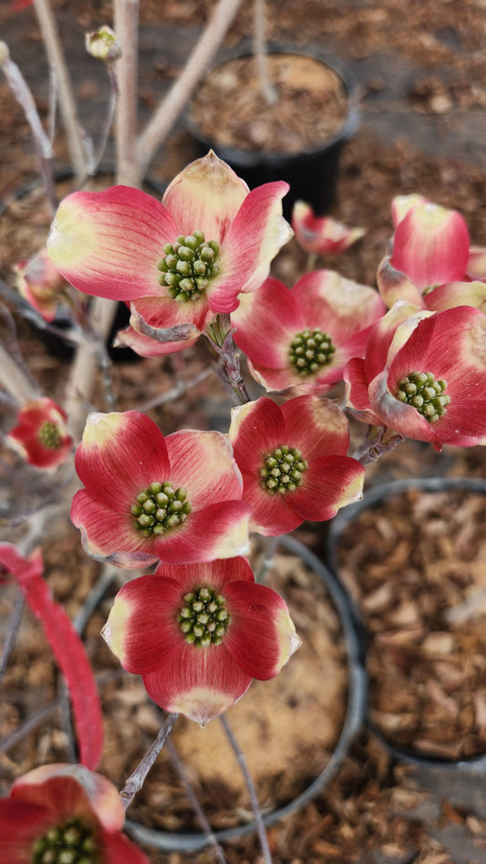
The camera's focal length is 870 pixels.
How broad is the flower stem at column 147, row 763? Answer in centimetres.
0.4 centimetres.
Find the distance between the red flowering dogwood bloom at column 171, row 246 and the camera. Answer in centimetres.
34.2 centimetres.
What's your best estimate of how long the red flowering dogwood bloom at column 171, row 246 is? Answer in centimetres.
9.1 centimetres.
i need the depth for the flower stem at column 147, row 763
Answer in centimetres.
32.0 centimetres.
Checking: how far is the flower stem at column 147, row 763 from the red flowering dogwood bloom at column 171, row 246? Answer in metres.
0.196 metres.
